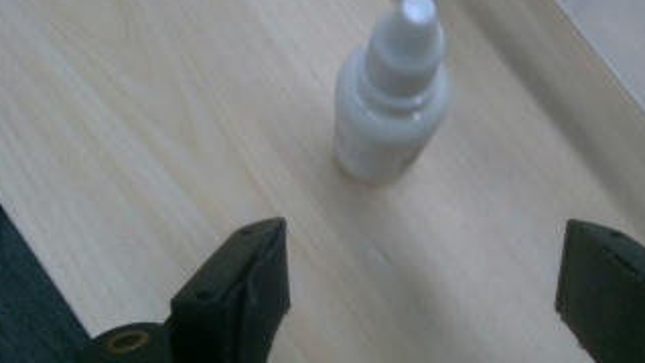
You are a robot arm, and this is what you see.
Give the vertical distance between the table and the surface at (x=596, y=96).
0.0 cm
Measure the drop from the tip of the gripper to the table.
4.4 cm
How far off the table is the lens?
15.5 cm
